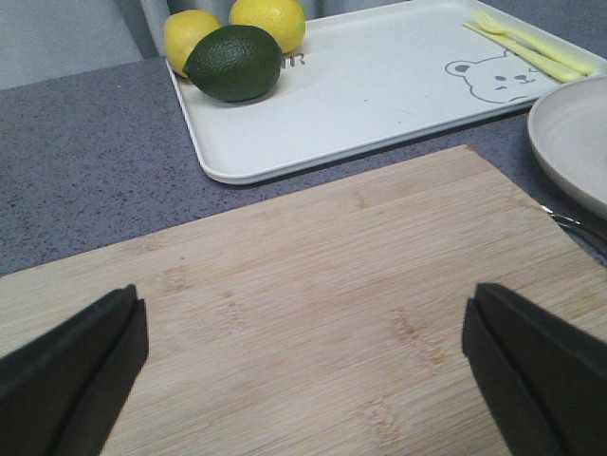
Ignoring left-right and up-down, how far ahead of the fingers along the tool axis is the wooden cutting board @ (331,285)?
Approximately 12 centimetres
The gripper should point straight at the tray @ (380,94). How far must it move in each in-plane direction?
Right: 8 centimetres, up: 2 centimetres
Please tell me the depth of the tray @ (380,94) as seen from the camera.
Approximately 43 centimetres
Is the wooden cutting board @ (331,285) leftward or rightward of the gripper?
Right
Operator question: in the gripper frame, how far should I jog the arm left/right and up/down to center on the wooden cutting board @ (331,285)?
Right: 2 centimetres, down: 5 centimetres
